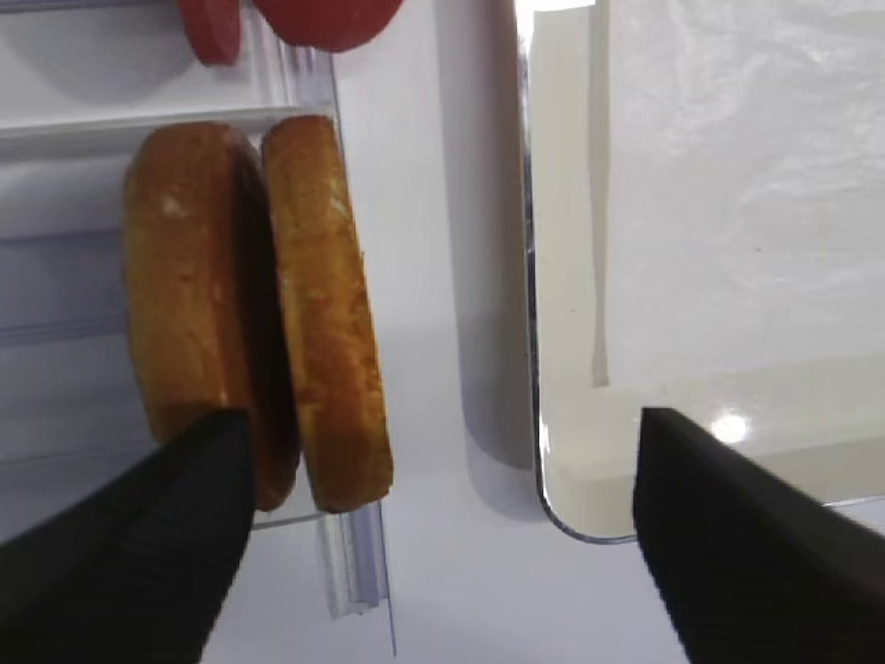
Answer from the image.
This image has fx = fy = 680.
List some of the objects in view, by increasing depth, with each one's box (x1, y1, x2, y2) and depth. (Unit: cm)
brown bread slice: [124, 123, 299, 510]; 13.1 cm
brown bread slice: [263, 116, 393, 512]; 13.3 cm
white paper sheet: [606, 0, 885, 385]; 24.6 cm
white tray: [516, 0, 885, 544]; 27.4 cm

